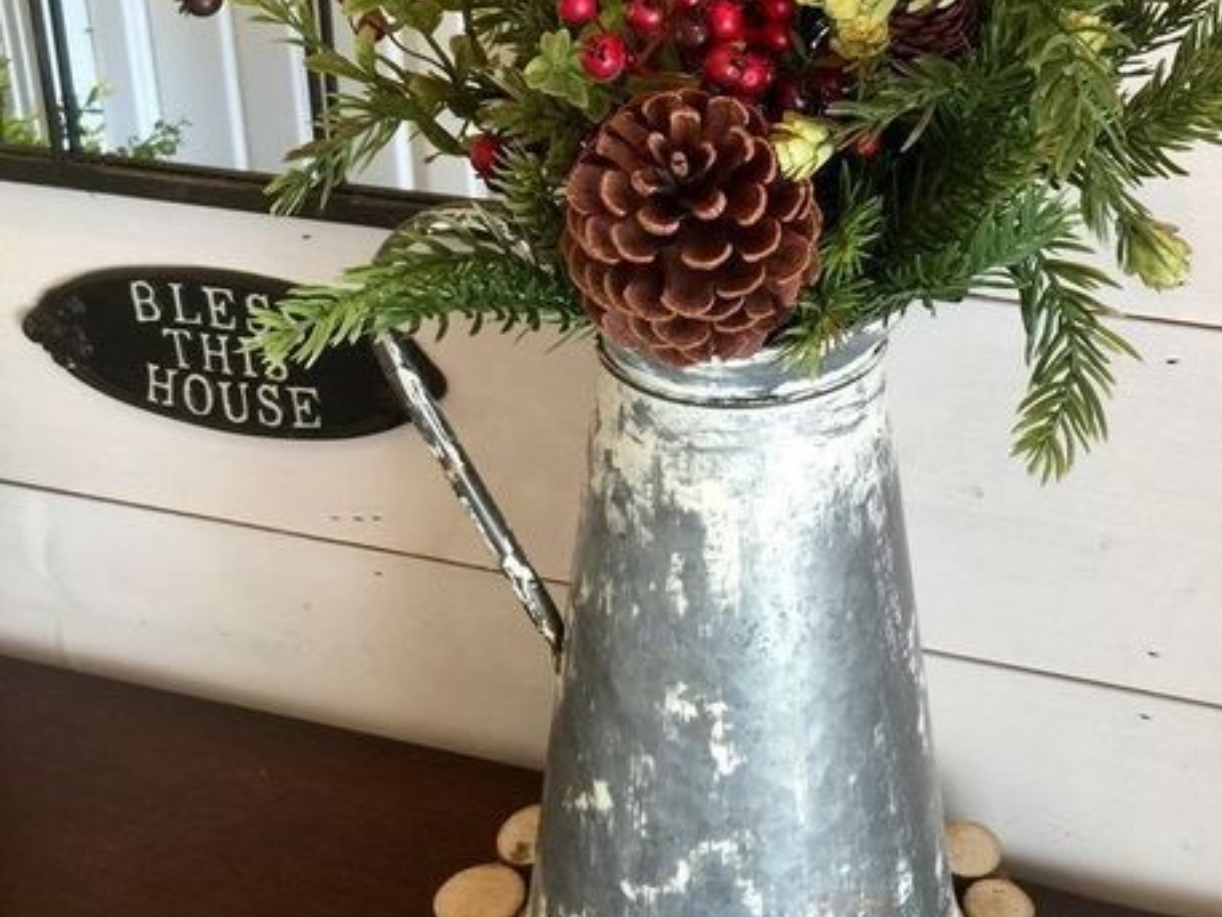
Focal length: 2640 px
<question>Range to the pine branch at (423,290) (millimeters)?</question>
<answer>727 millimeters</answer>
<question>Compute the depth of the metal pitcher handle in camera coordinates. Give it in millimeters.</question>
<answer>806 millimeters</answer>
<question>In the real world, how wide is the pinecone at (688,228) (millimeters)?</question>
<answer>66 millimeters</answer>
